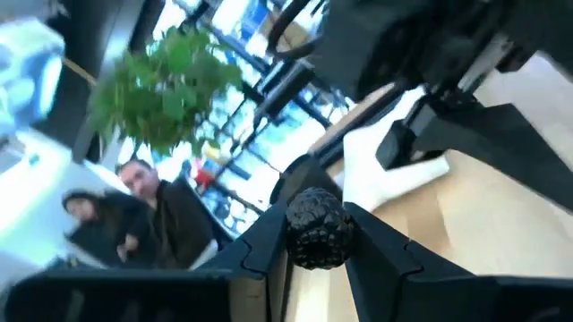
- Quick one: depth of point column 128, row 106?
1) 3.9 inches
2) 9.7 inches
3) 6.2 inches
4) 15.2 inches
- 4
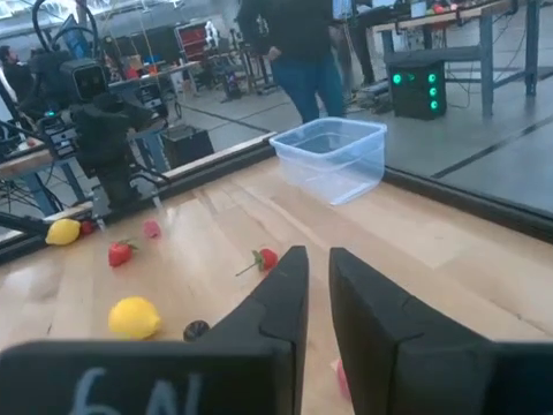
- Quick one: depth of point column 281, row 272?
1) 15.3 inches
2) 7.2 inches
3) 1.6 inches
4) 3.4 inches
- 4
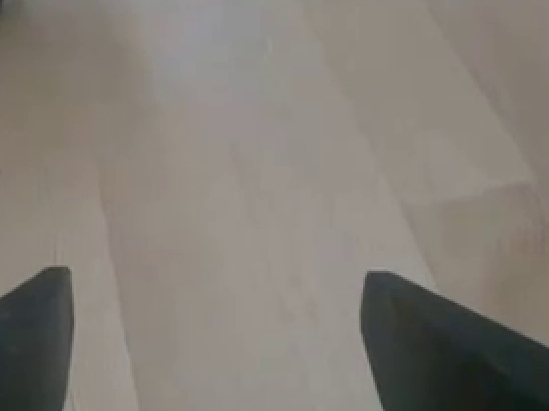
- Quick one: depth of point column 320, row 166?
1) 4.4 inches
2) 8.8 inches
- 2
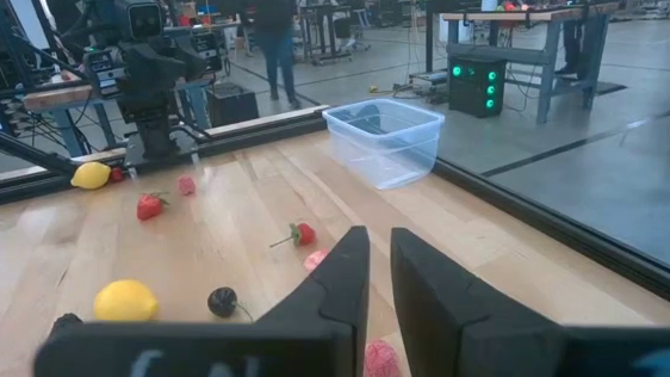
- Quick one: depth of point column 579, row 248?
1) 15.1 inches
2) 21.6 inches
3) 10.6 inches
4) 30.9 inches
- 1
